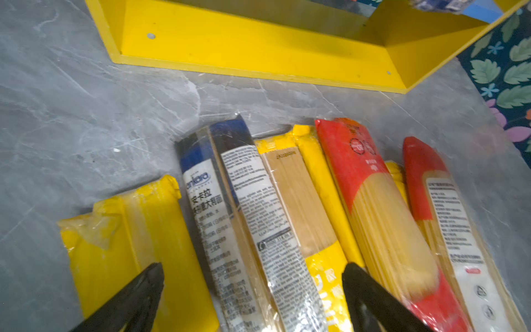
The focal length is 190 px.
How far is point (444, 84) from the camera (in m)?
0.45
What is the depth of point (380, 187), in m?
0.20
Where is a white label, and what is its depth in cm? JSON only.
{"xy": [290, 281], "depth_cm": 15.1}
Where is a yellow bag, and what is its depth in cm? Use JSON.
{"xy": [133, 232], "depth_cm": 14.5}
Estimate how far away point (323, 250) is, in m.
0.18
